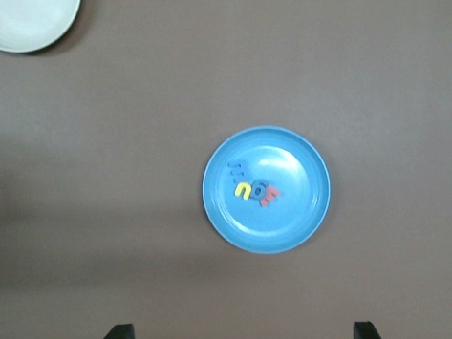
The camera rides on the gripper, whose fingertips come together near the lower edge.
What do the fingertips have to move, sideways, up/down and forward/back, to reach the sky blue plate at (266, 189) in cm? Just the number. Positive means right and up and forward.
(0.9, 1.6, 43.0)

